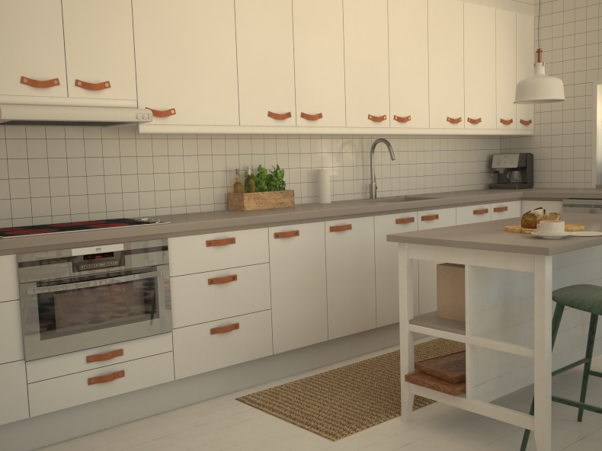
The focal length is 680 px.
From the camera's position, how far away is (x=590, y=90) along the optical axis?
520 centimetres

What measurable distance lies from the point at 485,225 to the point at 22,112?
2.17m

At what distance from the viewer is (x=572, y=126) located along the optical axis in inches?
210

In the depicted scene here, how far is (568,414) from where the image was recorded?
3108 mm

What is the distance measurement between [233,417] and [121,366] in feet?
1.90

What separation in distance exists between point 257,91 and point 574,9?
294 cm

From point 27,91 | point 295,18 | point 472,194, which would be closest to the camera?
point 27,91

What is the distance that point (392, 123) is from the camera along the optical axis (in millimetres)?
4490

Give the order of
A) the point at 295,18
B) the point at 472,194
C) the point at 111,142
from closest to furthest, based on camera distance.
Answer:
the point at 111,142, the point at 295,18, the point at 472,194

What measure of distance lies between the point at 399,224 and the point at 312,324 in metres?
0.90

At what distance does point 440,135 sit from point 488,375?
2808 mm

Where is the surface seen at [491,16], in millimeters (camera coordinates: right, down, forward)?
(1447, -1585, 5131)

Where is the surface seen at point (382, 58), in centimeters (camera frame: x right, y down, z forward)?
(53, -109, 440)

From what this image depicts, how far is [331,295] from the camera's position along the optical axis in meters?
3.91

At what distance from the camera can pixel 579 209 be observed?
4731 mm

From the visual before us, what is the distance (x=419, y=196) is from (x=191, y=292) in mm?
2198

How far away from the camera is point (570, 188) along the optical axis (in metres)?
5.30

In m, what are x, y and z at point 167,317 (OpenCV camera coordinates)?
(-0.64, 0.44, 3.21)

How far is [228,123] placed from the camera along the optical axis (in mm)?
3668

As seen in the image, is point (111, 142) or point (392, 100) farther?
point (392, 100)

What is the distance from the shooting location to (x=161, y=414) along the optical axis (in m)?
3.29

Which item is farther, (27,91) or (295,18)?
(295,18)
